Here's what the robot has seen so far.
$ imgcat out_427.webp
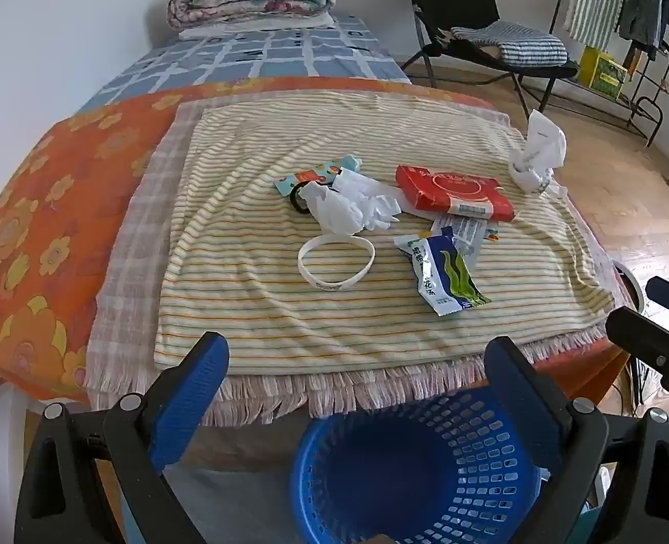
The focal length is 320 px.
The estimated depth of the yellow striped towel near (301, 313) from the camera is 26.9 cm.
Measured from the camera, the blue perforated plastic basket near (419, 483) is 40.4 cm away.
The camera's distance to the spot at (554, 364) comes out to 25.6 cm.
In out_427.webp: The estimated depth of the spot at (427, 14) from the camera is 106.9 cm.
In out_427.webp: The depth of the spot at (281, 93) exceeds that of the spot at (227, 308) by 22.0 cm.
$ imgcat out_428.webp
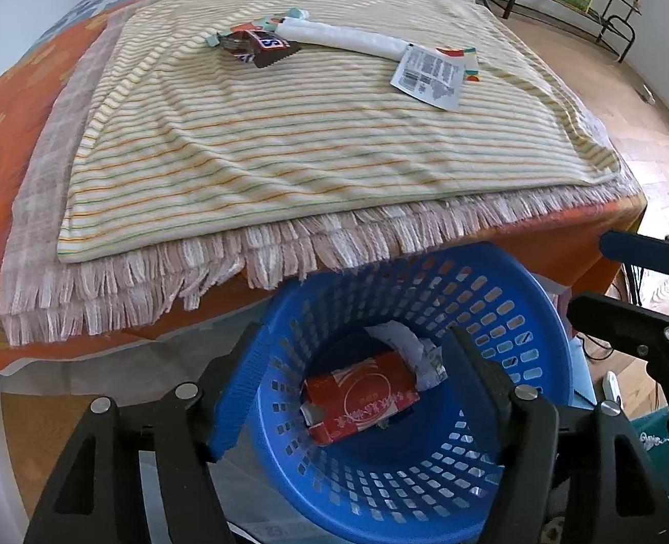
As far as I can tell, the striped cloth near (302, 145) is 18.9 cm from the camera.
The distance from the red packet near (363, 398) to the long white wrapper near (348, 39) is 38.9 cm.
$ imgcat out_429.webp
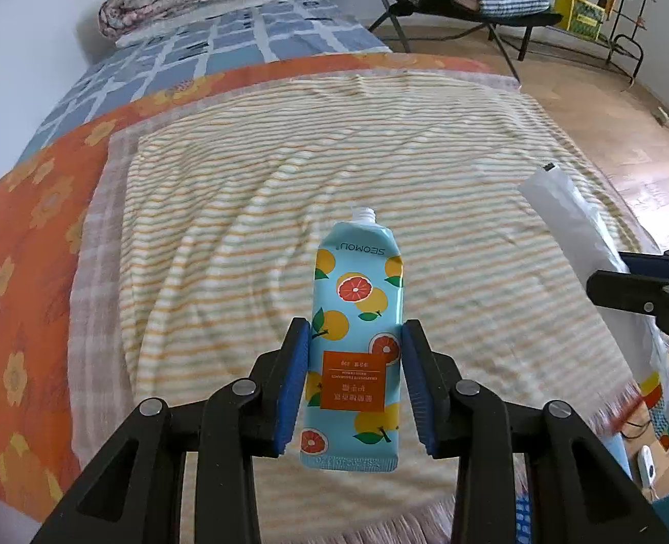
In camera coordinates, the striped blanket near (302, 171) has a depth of 28.4 cm.
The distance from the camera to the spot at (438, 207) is 26.4 cm.
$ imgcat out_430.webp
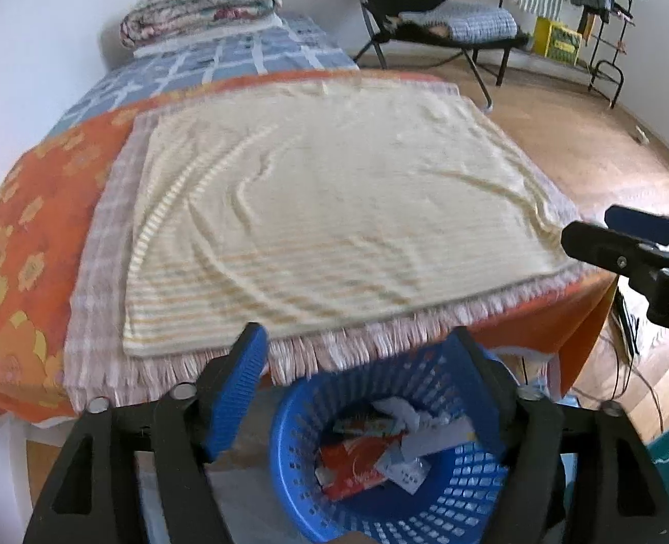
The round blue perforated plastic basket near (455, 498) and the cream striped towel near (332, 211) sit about 38.2 cm from each other.
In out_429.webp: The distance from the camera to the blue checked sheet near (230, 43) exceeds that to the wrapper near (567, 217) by 46.5 cm.
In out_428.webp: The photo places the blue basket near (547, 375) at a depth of 21.4 cm.
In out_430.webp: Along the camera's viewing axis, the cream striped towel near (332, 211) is 32.0 cm out.
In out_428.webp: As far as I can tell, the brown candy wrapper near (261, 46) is 19.4 cm from the camera.
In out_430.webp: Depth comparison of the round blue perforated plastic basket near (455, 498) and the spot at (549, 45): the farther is the spot at (549, 45).
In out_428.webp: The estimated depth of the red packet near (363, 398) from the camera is 36.2 cm.
